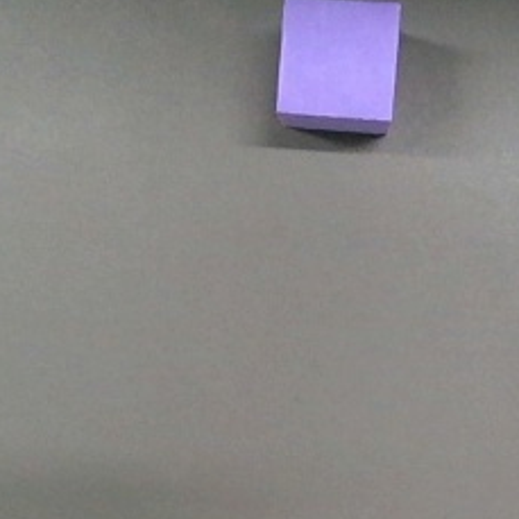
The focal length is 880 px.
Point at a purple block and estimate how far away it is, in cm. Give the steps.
Position in the image: (341, 44)
Edges: (279, 60), (395, 69)
Apparent size = sqrt((395 - 279)^2 + (69 - 60)^2) = 116 px
Actual size: about 6.0 cm
Distance from the camera = focal length * actual size / apparent size = 880 * 6.0 / 116 = 45.5 cm
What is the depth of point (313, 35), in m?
0.46
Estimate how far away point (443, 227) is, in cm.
52.5
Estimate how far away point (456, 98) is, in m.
0.51
